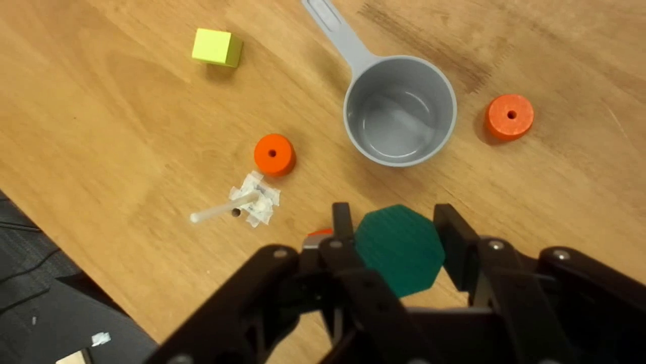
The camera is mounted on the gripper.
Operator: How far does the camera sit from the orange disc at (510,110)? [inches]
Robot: 12.1 in.
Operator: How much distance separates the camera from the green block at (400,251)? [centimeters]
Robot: Close to 15.2 cm.
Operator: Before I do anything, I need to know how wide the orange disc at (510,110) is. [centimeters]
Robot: It measures about 3.8 cm.
